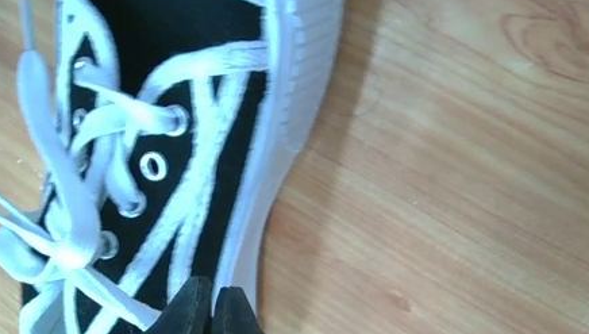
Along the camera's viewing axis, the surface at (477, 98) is 17cm out.
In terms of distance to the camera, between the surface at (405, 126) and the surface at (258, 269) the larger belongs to the surface at (258, 269).
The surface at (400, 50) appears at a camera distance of 18cm.
